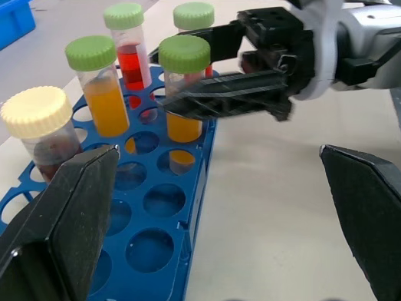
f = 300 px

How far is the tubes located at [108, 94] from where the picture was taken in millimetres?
Approximately 219 mm.
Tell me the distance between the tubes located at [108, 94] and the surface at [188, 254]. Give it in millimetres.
Approximately 127 mm.
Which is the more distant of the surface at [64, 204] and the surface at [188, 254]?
The surface at [188, 254].
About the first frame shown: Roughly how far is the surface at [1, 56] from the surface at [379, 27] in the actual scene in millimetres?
Approximately 516 mm.
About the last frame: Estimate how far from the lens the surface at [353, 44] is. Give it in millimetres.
Approximately 202 mm.
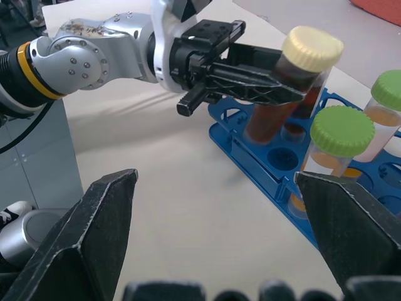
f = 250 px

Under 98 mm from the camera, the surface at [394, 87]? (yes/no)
No.
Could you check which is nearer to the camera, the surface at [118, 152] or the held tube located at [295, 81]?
The held tube located at [295, 81].
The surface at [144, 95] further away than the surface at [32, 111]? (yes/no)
Yes.
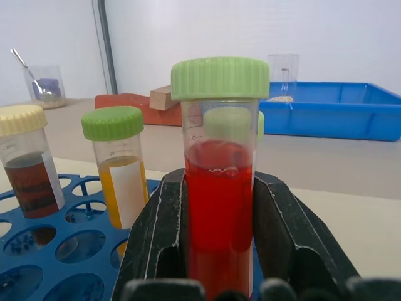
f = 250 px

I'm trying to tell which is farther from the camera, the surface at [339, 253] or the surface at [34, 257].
The surface at [34, 257].
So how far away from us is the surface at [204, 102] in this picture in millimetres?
Approximately 73 mm.
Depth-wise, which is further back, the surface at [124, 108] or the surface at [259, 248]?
The surface at [124, 108].
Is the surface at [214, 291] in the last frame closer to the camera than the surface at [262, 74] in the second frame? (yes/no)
Yes.
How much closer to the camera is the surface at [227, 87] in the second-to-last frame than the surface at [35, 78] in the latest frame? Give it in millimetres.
456 mm.
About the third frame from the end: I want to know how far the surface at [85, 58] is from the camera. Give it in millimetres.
Approximately 198 mm.
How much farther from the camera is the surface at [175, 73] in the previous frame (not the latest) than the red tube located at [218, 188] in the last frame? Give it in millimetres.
130 mm.
